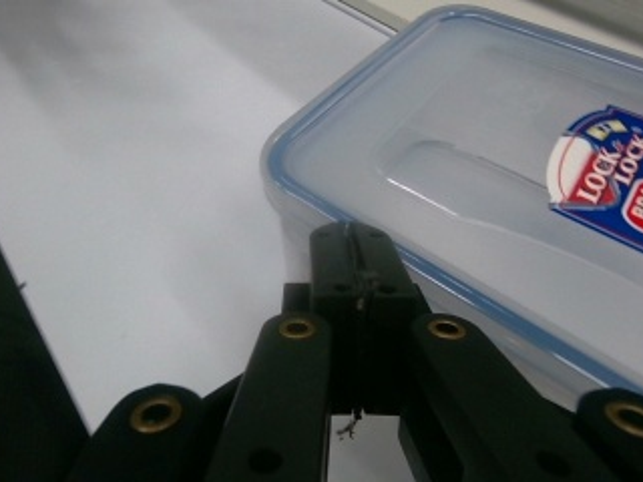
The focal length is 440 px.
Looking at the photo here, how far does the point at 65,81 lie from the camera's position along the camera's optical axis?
0.821ft

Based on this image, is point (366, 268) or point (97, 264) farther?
point (97, 264)

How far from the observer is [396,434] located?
0.141m

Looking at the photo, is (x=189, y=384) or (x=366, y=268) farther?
(x=189, y=384)

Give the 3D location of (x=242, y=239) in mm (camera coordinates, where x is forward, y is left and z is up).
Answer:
(187, 34, 0)

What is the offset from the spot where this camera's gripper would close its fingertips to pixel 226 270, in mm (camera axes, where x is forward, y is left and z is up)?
(65, 43, -5)

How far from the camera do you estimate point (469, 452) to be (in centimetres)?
5.3

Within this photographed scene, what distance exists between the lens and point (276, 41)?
10.92 inches

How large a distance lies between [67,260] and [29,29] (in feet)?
0.671

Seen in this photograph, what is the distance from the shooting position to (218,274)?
176mm

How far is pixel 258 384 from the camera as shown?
0.195 feet

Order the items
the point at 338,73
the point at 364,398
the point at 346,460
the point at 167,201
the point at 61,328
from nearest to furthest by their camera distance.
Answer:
the point at 364,398, the point at 346,460, the point at 61,328, the point at 167,201, the point at 338,73

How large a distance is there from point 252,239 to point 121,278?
55mm

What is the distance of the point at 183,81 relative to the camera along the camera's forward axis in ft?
0.826

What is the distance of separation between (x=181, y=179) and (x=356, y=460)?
143 millimetres

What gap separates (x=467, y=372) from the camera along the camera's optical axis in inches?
2.46

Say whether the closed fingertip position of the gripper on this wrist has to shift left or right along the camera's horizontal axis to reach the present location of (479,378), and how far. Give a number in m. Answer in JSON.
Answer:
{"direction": "right", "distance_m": 0.018}

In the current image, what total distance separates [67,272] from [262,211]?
0.279ft

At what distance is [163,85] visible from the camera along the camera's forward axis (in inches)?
9.80

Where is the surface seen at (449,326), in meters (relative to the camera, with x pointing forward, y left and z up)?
(0.075, -0.021, -0.014)

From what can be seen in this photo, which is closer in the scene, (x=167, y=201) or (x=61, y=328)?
(x=61, y=328)

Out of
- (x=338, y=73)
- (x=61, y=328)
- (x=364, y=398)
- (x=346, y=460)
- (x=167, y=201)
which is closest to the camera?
(x=364, y=398)

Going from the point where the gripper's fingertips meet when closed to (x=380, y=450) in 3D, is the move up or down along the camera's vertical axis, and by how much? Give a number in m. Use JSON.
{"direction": "down", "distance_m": 0.060}

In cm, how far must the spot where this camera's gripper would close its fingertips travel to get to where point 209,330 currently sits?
7.3

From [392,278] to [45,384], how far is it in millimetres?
197

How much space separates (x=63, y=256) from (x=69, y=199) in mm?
32

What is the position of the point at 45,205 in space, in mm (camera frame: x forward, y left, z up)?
(195, 128, 16)
